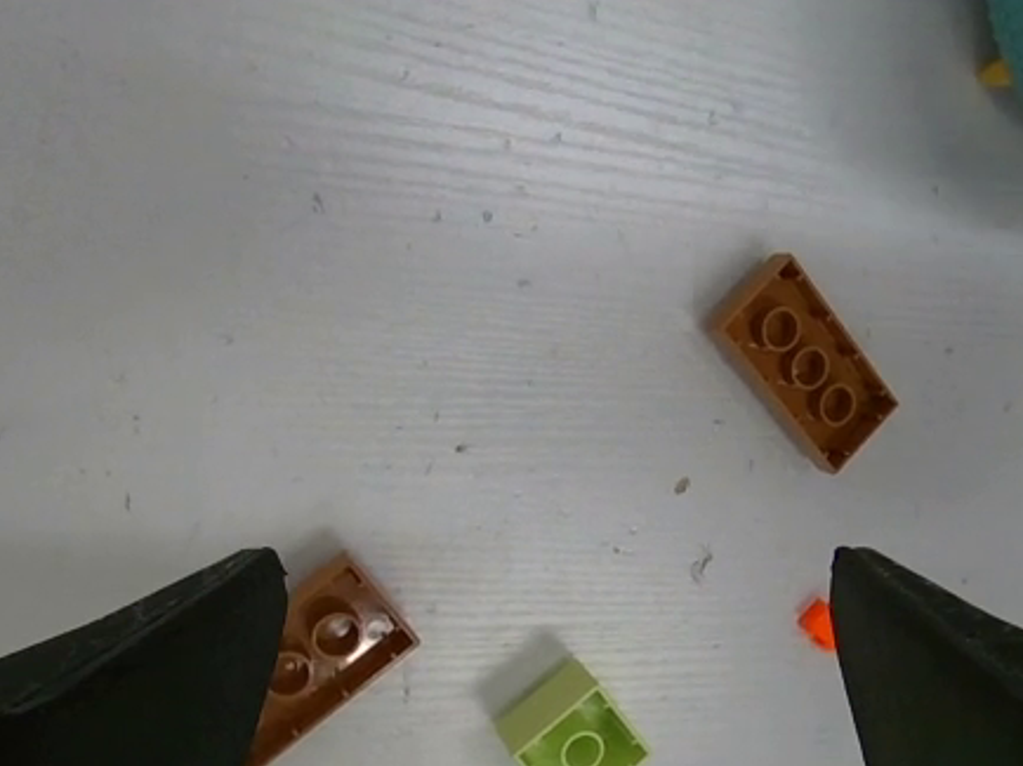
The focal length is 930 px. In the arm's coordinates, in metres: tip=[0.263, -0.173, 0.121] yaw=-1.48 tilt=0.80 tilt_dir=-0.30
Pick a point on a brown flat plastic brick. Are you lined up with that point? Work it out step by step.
Brown flat plastic brick: pixel (328, 632)
Going straight down, the gripper lands at: (416, 465)
Offset right in the image ≈ -0.026 m
Offset up in the image ≈ -0.043 m
Image right, in the arm's axes = (cos(yaw), sin(yaw)) = (cos(-1.48), sin(-1.48)) = (0.091, -0.996)
Image up, in the arm's axes = (-sin(yaw), cos(yaw)) = (0.996, 0.091)
Move = offset right × image right + offset up × image up = -0.026 × (0.091, -0.996) + (-0.043) × (0.996, 0.091) = (-0.045, 0.022) m
Target = tip + move = (0.263, -0.173) + (-0.045, 0.022) = (0.218, -0.151) m
Distance to move = √((-0.045)² + 0.022²) = 0.050 m
Lined up (within 0.02 m)? 0.050 ≥ 0.02, so no
